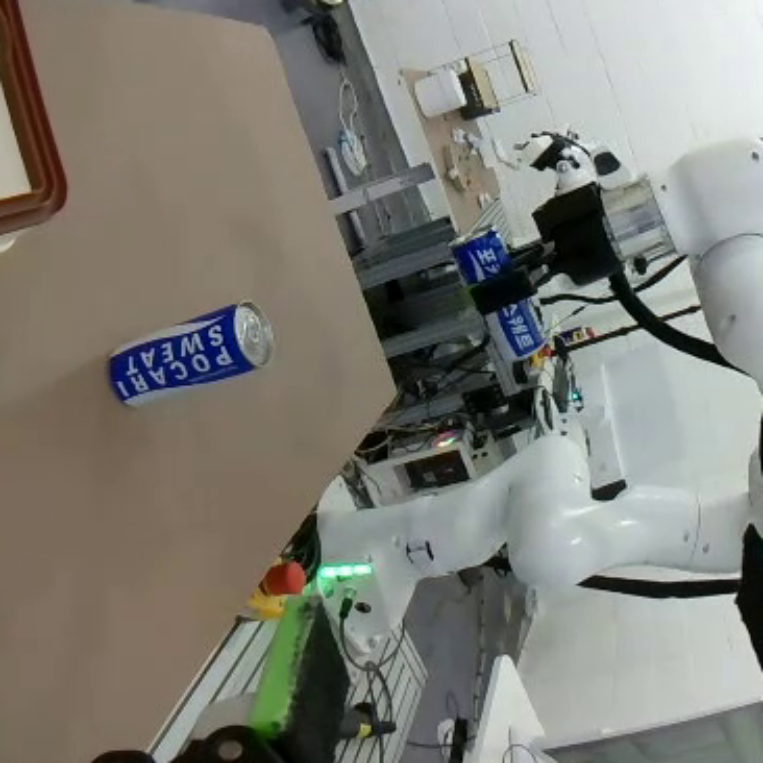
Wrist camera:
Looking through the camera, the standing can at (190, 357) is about 536 mm away.
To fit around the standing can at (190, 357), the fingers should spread 47 mm.
